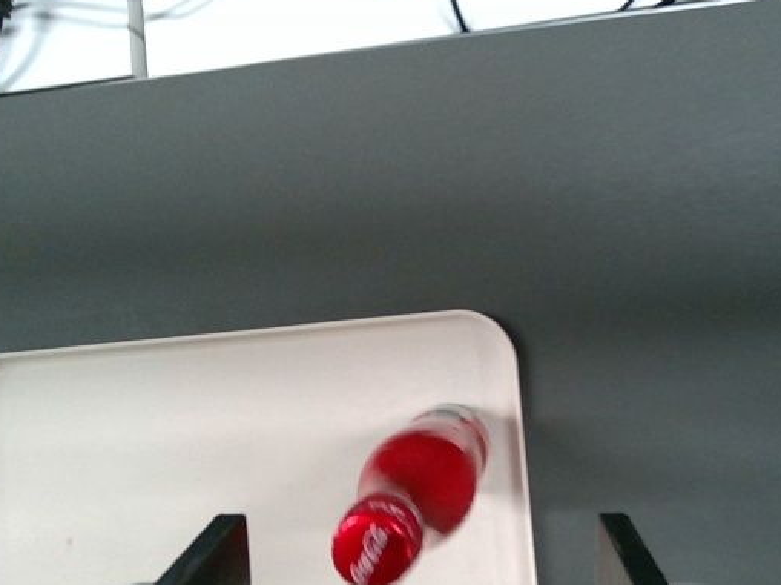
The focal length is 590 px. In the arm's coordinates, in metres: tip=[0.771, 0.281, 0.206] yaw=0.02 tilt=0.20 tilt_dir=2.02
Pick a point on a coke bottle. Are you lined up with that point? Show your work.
Coke bottle: pixel (418, 490)
Where the gripper would land: (452, 457)
Gap right in the image ≈ -0.011 m
Gap up in the image ≈ -0.007 m
Image right, in the arm's axes = (cos(yaw), sin(yaw)) = (cos(0.02), sin(0.02)) = (1.000, 0.020)
Image up, in the arm's axes = (-sin(yaw), cos(yaw)) = (-0.020, 1.000)
Move = gap right · image right + gap up · image up = -0.011 · (1.000, 0.020) + (-0.007) · (-0.020, 1.000) = (-0.011, -0.007) m
New position = tip + move = (0.771, 0.281) + (-0.011, -0.007) = (0.760, 0.274) m
Length of the move = √((-0.011)² + (-0.007)²) = 0.013 m
Lined up (within 0.02 m)? 0.013 < 0.02, so yes
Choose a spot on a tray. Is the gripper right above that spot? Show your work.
Tray: pixel (141, 461)
Where the gripper would land: (452, 457)
Gap right in the image ≈ -0.216 m
Gap up in the image ≈ -0.023 m
Image right, in the arm's axes = (cos(yaw), sin(yaw)) = (cos(0.02), sin(0.02)) = (1.000, 0.020)
Image up, in the arm's axes = (-sin(yaw), cos(yaw)) = (-0.020, 1.000)
Move = gap right · image right + gap up · image up = -0.216 · (1.000, 0.020) + (-0.023) · (-0.020, 1.000) = (-0.216, -0.027) m
New position = tip + move = (0.771, 0.281) + (-0.216, -0.027) = (0.555, 0.254) m
Length of the move = √((-0.216)² + (-0.027)²) = 0.218 m
Lined up (within 0.02 m)? 0.218 ≥ 0.02, so no
